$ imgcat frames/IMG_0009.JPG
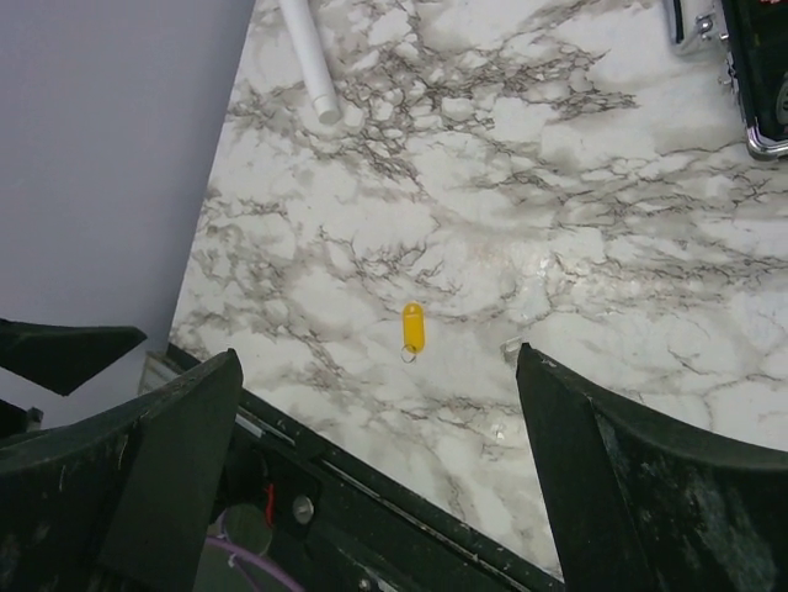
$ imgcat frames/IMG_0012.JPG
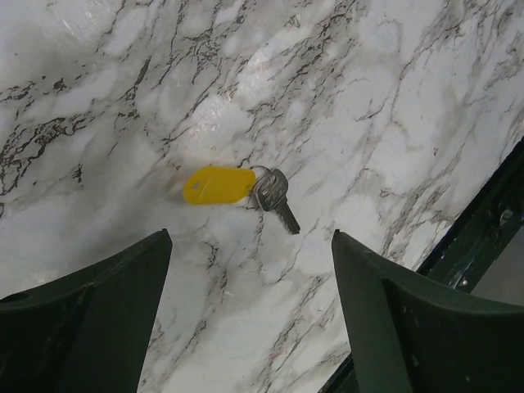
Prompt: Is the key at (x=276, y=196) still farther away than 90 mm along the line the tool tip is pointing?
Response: Nope.

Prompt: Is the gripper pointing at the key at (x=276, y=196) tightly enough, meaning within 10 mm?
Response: Nope.

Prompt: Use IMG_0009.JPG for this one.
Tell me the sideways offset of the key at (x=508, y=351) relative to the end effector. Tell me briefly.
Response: Roughly 104 mm to the right for the key at (x=508, y=351).

